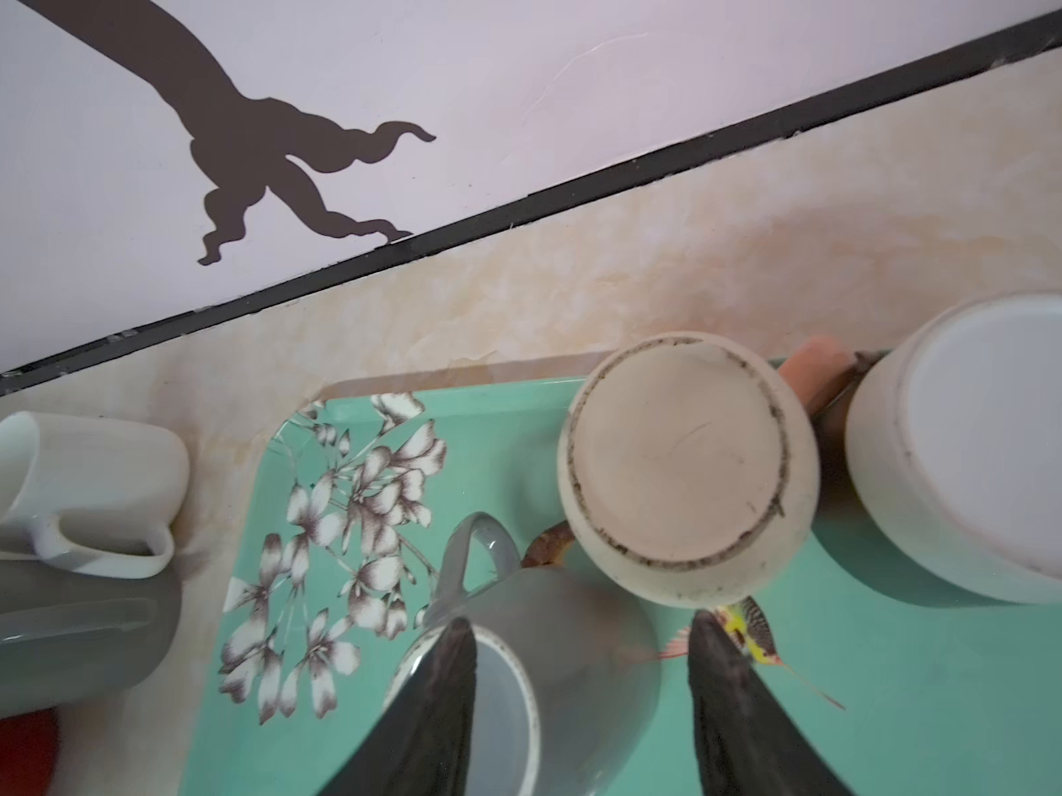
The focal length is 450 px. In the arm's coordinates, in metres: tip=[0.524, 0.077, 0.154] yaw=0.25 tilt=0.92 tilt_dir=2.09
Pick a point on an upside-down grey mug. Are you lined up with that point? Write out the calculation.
Upside-down grey mug: at (601, 695)
Spot straight below the gripper: (676, 618)
Gap right in the image ≈ -0.019 m
Gap up in the image ≈ -0.021 m
Image right, in the arm's axes = (cos(yaw), sin(yaw)) = (cos(0.25), sin(0.25)) = (0.969, 0.247)
Image up, in the arm's axes = (-sin(yaw), cos(yaw)) = (-0.247, 0.969)
Move = gap right · image right + gap up · image up = -0.019 · (0.969, 0.247) + (-0.021) · (-0.247, 0.969) = (-0.013, -0.025) m
Target = tip + move = (0.524, 0.077) + (-0.013, -0.025) = (0.511, 0.052) m
Distance to move = √((-0.013)² + (-0.025)²) = 0.028 m
Lined up (within 0.02 m)? 0.028 ≥ 0.02, so no
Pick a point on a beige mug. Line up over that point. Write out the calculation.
Beige mug: at (683, 467)
Spot straight below the gripper: (676, 618)
Gap right in the image ≈ 0.020 m
Gap up in the image ≈ 0.042 m
Image right, in the arm's axes = (cos(yaw), sin(yaw)) = (cos(0.25), sin(0.25)) = (0.969, 0.247)
Image up, in the arm's axes = (-sin(yaw), cos(yaw)) = (-0.247, 0.969)
Move = gap right · image right + gap up · image up = 0.020 · (0.969, 0.247) + 0.042 · (-0.247, 0.969) = (0.009, 0.046) m
Target = tip + move = (0.524, 0.077) + (0.009, 0.046) = (0.533, 0.123) m
Distance to move = √(0.009² + 0.046²) = 0.047 m
Already lined up (within 0.02 m)? 0.047 ≥ 0.02, so no
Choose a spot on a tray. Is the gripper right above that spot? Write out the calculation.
Tray: at (963, 695)
Spot straight below the gripper: (676, 618)
Gap right in the image ≈ 0.108 m
Gap up in the image ≈ -0.023 m
Image right, in the arm's axes = (cos(yaw), sin(yaw)) = (cos(0.25), sin(0.25)) = (0.969, 0.247)
Image up, in the arm's axes = (-sin(yaw), cos(yaw)) = (-0.247, 0.969)
Move = gap right · image right + gap up · image up = 0.108 · (0.969, 0.247) + (-0.023) · (-0.247, 0.969) = (0.110, 0.004) m
Target = tip + move = (0.524, 0.077) + (0.110, 0.004) = (0.634, 0.081) m
Distance to move = √(0.110² + 0.004²) = 0.110 m
Lined up (within 0.02 m)? 0.110 ≥ 0.02, so no
